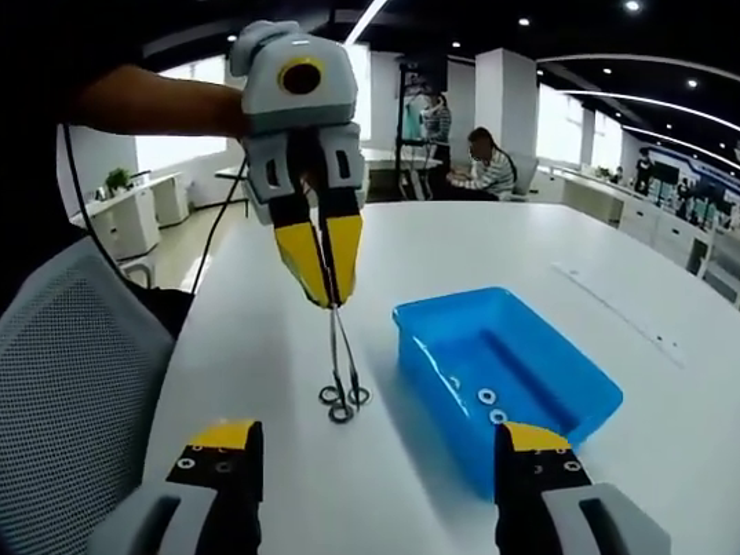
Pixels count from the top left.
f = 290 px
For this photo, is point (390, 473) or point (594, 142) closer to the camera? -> Point (390, 473)
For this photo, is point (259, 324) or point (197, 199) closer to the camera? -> Point (259, 324)
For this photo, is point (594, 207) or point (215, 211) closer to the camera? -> Point (594, 207)
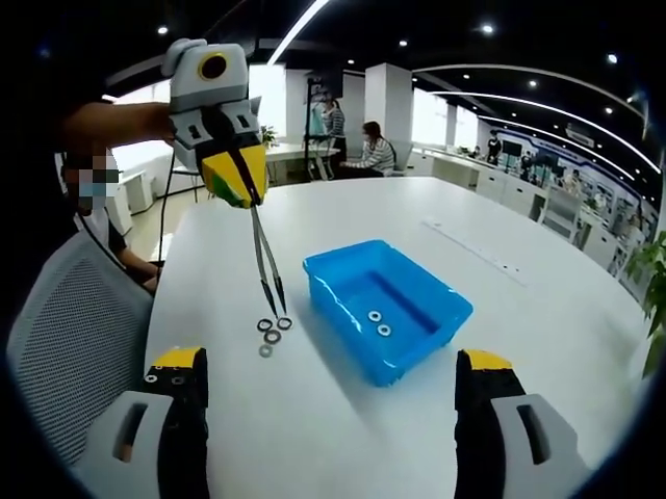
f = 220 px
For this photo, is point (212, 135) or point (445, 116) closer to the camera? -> Point (212, 135)
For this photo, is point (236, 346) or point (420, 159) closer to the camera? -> Point (236, 346)
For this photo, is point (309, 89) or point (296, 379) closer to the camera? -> Point (296, 379)
